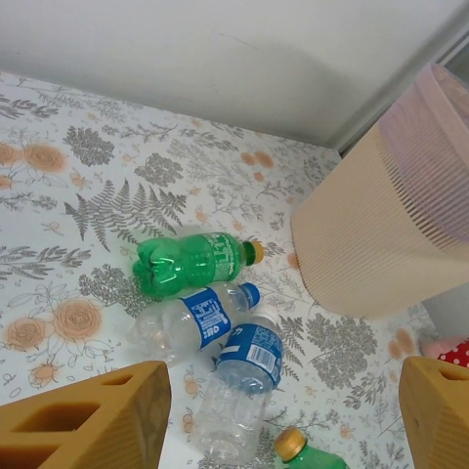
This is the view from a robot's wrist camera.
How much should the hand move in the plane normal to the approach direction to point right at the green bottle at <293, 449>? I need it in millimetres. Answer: right by 12 / down by 275
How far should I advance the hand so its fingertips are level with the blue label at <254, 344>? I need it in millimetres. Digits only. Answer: 232
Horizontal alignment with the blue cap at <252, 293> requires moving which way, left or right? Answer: left
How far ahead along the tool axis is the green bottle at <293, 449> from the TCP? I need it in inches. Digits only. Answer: 6.9
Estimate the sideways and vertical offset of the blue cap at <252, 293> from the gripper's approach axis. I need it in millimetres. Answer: left by 34 / down by 183
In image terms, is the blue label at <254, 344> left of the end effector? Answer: yes
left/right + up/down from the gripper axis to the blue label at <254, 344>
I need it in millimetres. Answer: left by 27 / down by 193
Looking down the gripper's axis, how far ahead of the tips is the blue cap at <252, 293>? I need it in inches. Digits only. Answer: 12.1
